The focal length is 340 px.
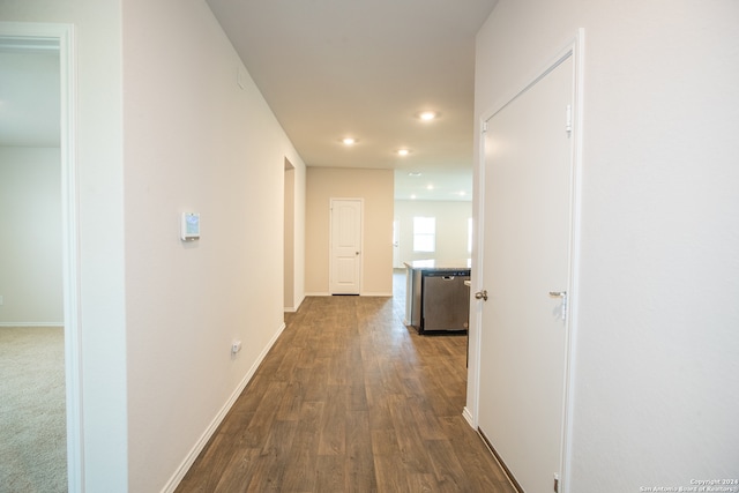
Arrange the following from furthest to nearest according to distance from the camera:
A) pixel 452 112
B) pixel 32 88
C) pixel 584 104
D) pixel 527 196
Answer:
pixel 452 112 → pixel 32 88 → pixel 527 196 → pixel 584 104

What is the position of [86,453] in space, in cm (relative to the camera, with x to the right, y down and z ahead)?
(-108, 79, 129)

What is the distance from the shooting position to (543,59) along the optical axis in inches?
58.4

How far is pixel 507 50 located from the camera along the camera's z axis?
1.84m

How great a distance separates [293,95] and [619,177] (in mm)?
2961

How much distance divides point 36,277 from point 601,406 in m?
6.39

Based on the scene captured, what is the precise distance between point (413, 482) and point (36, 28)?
2498 millimetres

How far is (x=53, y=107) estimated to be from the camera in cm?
318

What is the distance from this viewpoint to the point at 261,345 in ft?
11.0

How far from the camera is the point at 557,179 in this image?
1379 millimetres

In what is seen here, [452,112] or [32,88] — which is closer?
[32,88]

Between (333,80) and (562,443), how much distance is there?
294 centimetres

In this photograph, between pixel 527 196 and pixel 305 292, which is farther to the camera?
pixel 305 292

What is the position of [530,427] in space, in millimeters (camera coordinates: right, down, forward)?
(748, 841, 1567)

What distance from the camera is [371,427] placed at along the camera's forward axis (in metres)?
2.22

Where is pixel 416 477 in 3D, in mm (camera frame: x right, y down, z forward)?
(243, 1199, 1753)

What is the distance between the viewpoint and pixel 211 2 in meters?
1.97

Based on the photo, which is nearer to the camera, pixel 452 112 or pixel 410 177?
pixel 452 112

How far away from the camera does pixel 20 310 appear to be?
462 cm

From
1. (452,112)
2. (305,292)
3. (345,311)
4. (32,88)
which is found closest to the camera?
(32,88)

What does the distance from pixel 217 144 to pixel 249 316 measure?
1.49 meters

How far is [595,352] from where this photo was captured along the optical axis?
1.16 m

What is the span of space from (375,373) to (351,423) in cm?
86
